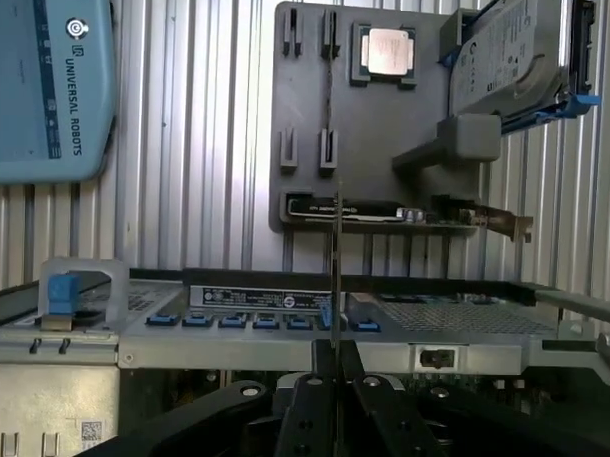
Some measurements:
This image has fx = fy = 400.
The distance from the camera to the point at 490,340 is 234 millimeters.
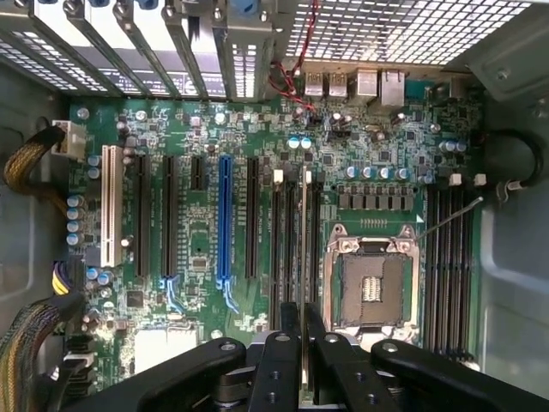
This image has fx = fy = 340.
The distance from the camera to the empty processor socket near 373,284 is 267 millimeters.
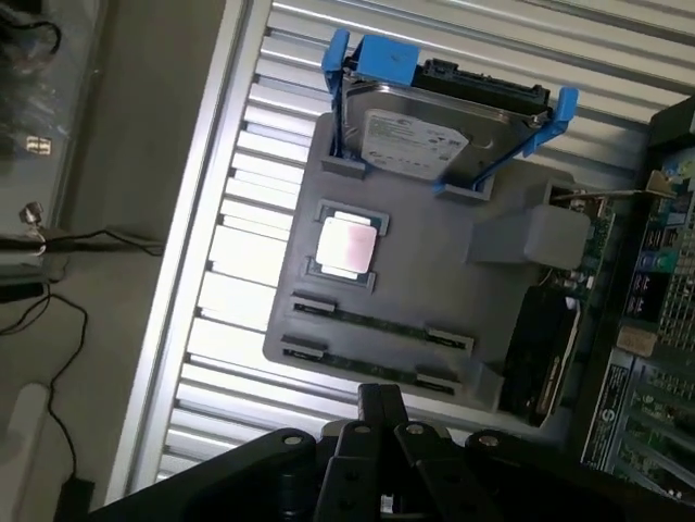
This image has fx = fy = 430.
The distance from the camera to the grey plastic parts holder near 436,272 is 347 millimeters.
